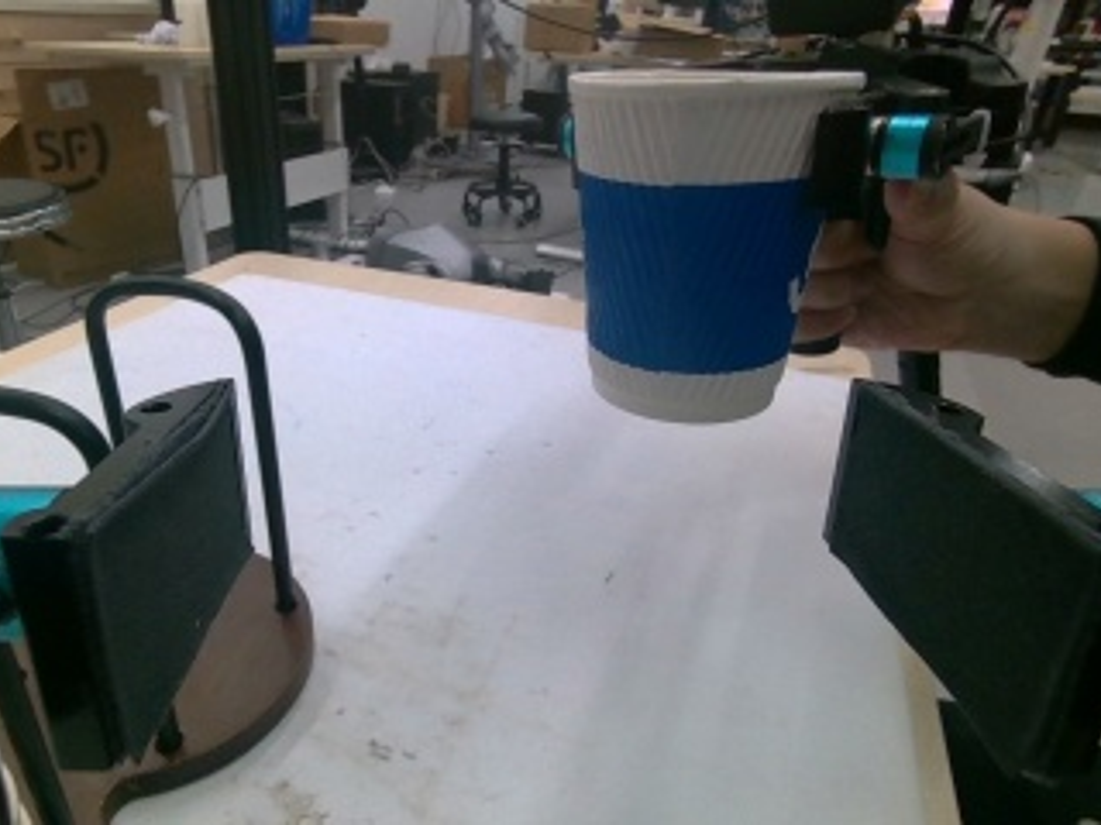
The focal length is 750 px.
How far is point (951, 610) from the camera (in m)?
0.081
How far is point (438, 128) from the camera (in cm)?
433.8
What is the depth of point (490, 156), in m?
4.213
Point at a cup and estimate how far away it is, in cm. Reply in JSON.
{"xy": [700, 218], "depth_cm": 18.3}
